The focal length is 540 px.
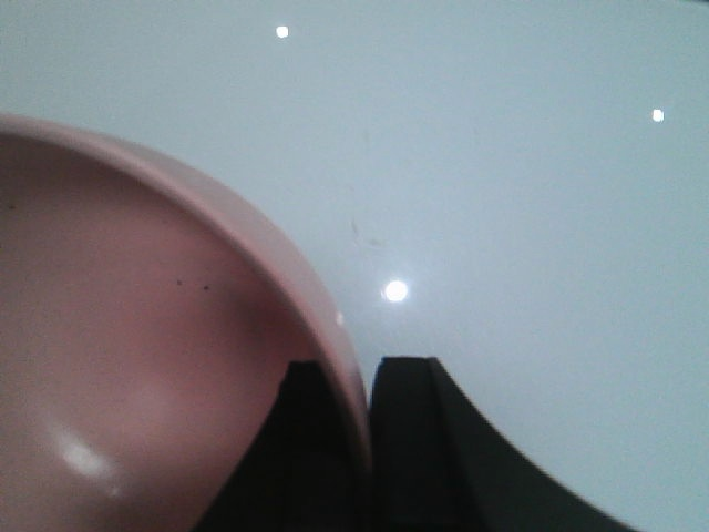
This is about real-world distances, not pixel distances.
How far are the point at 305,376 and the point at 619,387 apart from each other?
26.7 centimetres

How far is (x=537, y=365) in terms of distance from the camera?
32.3cm

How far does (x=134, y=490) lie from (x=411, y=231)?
0.884ft

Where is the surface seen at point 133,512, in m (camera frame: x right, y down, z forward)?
(-0.059, 0.070, 0.149)

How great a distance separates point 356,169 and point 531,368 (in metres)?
0.197

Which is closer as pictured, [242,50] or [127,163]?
[127,163]

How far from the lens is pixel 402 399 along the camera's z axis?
10.1cm

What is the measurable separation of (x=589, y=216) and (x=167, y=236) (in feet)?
1.062

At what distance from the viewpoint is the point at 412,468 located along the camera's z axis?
0.083 meters

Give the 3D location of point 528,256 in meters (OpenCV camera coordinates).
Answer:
(0.120, 0.002, 0.369)

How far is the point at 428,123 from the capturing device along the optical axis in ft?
1.478

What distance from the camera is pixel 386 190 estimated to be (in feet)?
1.347

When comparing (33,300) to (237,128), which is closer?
(33,300)

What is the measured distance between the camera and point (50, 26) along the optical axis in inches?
22.29

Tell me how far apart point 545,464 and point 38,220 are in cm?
26.6

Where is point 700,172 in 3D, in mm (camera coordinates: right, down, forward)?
(256, -59, 403)

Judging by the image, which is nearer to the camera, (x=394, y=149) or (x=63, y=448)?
(x=63, y=448)

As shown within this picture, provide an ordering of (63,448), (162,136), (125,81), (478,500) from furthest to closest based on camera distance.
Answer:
(125,81)
(162,136)
(63,448)
(478,500)

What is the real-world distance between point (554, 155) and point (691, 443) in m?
0.219

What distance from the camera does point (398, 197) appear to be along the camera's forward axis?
1.330 feet

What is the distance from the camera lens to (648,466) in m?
0.288

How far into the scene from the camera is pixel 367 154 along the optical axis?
0.433 m

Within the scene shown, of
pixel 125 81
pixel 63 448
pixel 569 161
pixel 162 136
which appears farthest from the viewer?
pixel 125 81
